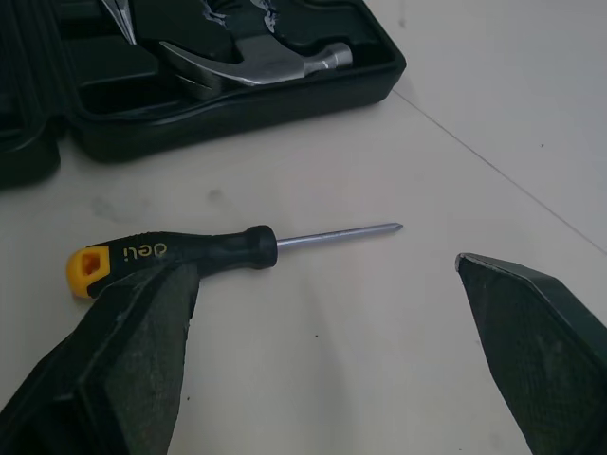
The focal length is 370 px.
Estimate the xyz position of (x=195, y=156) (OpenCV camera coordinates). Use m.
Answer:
(-0.058, -0.039, 0.199)

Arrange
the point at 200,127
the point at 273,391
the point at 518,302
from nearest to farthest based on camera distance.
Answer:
the point at 518,302
the point at 273,391
the point at 200,127

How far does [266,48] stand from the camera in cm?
22.0

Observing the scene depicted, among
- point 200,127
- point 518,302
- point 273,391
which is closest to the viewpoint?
point 518,302

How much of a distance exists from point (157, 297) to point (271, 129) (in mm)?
164

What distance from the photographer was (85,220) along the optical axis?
0.557 feet

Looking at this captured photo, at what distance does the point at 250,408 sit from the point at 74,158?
0.478 ft

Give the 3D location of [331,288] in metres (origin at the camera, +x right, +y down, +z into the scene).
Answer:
(0.013, 0.029, 0.181)

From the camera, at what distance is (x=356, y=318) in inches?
6.97

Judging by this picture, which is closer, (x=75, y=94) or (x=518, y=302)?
(x=518, y=302)

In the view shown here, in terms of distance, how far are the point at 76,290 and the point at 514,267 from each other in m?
0.153

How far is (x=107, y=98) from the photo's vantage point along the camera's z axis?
184 mm

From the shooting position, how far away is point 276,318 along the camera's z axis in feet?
0.556

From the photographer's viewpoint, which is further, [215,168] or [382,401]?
[215,168]

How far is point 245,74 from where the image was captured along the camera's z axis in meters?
0.206

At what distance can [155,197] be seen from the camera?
183 millimetres

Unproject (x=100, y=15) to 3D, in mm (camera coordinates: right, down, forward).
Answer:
(-110, -115, 197)

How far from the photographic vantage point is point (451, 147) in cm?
24.6

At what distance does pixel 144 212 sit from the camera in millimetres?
178

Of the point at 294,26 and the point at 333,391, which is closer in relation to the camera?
the point at 333,391

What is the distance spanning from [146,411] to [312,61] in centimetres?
21.2

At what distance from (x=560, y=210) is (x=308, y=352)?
19.5 centimetres

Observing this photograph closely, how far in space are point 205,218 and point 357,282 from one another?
3.21 inches
